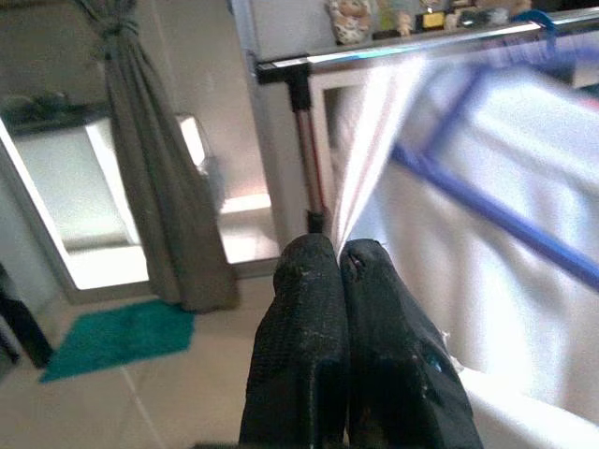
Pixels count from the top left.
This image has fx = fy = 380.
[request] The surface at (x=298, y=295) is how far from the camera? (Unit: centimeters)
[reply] about 6.8 centimeters
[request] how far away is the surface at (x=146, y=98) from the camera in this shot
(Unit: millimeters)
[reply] about 1078 millimeters
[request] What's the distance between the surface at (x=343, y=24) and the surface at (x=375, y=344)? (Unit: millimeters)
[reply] about 1191 millimeters
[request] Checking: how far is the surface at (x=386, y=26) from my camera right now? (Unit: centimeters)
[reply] about 108.2 centimeters
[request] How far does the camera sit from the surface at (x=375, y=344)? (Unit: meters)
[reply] about 0.060 meters
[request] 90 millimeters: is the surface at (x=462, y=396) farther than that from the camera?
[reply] no
